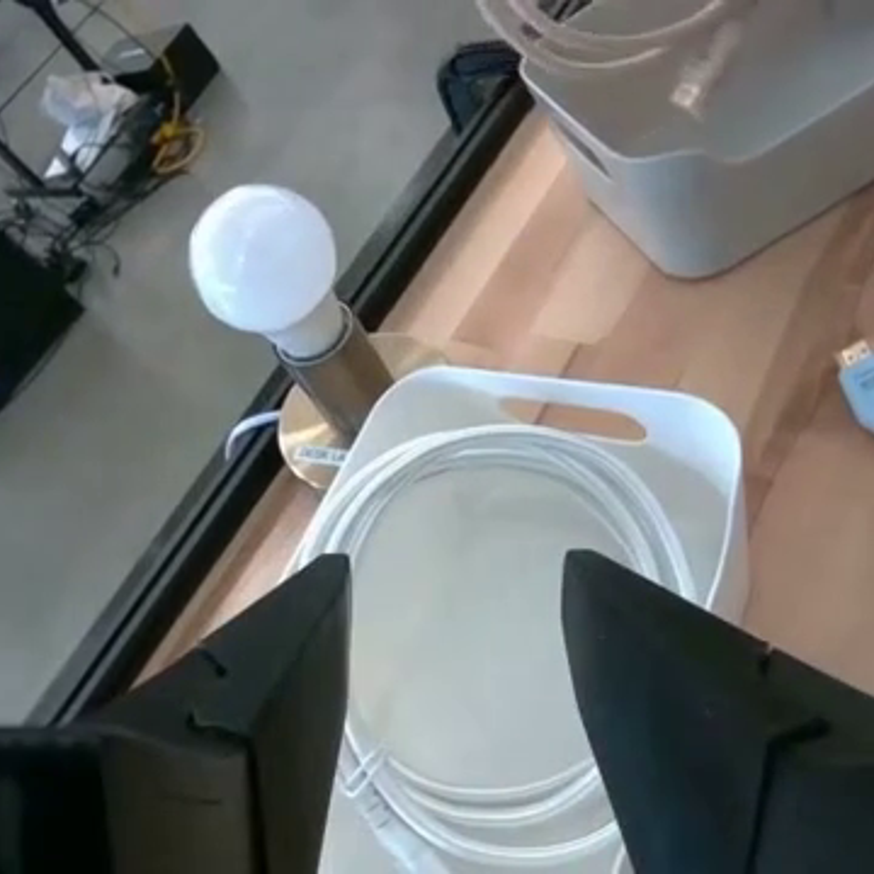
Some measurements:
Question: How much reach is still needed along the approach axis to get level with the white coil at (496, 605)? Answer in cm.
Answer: 18.6 cm

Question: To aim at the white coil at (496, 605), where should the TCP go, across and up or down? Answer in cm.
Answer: 3.7 cm to the right and 11.7 cm down

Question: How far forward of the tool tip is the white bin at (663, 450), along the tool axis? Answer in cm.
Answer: 15.3 cm

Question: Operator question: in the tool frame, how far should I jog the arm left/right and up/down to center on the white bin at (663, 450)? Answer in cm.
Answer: 8.5 cm to the right and 3.7 cm down

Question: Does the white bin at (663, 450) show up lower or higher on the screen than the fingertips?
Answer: higher

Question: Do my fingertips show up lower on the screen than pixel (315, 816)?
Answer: no

